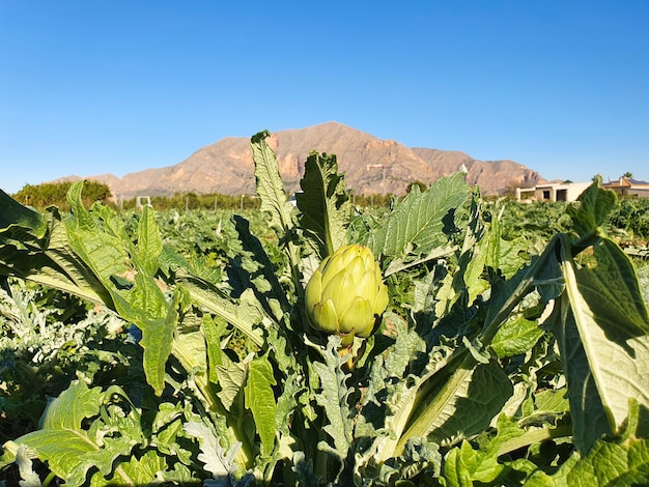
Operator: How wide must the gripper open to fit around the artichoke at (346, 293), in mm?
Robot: 85 mm.
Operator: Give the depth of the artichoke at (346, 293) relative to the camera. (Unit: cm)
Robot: 80.3 cm.
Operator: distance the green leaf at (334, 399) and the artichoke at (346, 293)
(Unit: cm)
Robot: 10.9 cm.
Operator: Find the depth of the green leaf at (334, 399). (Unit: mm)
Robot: 805 mm.
